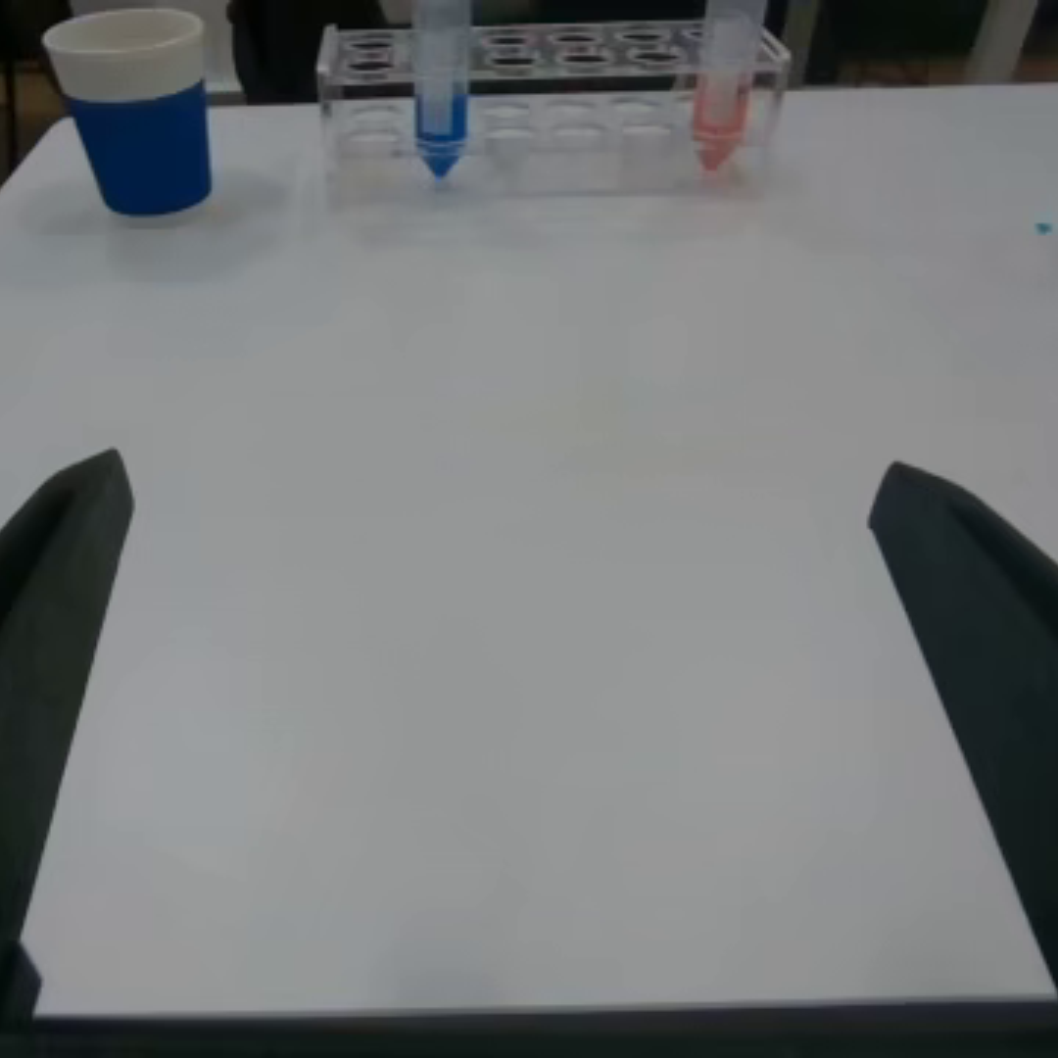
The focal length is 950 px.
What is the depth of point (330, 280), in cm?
45.5
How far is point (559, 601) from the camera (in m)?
0.300
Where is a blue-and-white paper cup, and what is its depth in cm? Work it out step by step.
Pixel: (124, 54)
Edge pixels: (72, 116), (204, 109)
Apparent size = √((204 − 72)² + (116 − 109)²) = 132 px
Physical size ≈ 6.4 cm
Depth = focal length × physical size / apparent size = 950 × 6.4 / 132 = 46.1 cm
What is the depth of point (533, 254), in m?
0.467
